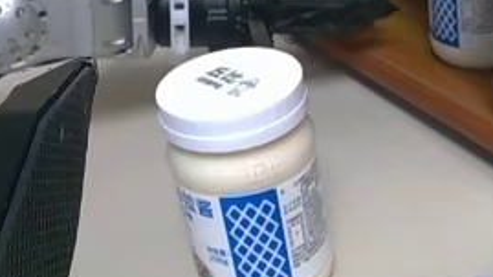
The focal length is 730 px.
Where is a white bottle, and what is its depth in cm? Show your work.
Position in the image: (233, 114)
Edge pixels: (181, 197), (315, 171)
Size in the image = √((315 - 181)² + (197 - 171)²) = 136 px
True size ≈ 5.2 cm
Depth = focal length · true size / size in the image = 730 · 5.2 / 136 = 27.9 cm
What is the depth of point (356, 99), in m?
0.42
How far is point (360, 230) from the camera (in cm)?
32.4
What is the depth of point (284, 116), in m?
0.26
